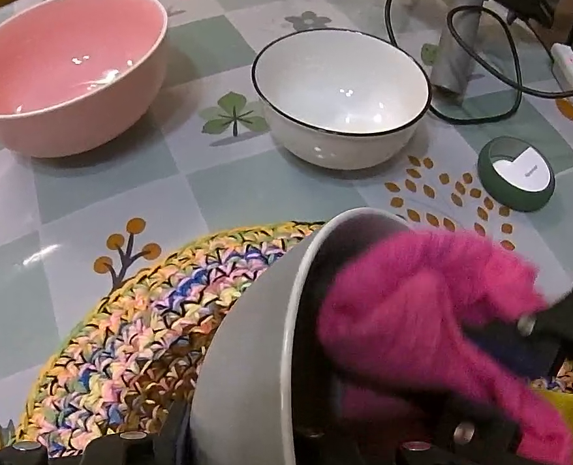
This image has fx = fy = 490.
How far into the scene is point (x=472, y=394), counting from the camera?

0.155 m

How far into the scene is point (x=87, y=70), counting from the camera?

0.355 m

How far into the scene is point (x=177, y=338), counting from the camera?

0.245 m

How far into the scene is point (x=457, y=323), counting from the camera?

0.168 m

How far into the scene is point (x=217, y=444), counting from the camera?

0.092 m

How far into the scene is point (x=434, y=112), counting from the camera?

0.365 m

